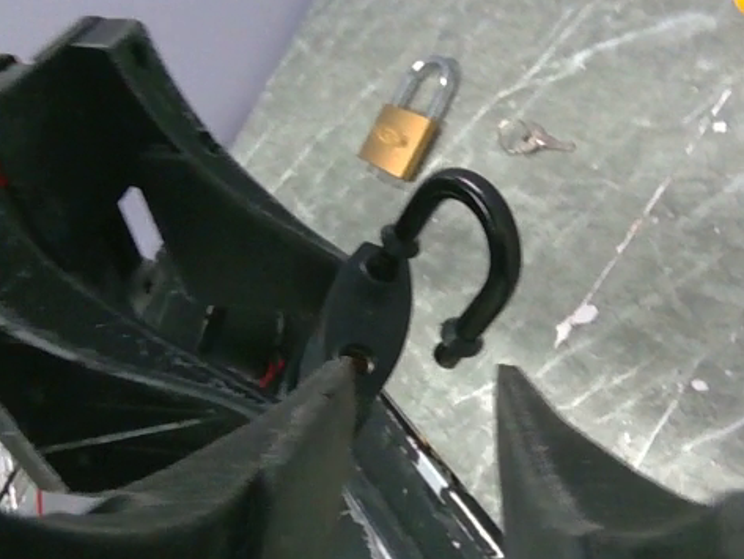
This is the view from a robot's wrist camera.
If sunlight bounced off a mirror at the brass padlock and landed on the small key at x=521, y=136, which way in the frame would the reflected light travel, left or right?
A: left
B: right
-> B
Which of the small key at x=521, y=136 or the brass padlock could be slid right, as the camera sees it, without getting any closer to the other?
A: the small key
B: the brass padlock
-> A
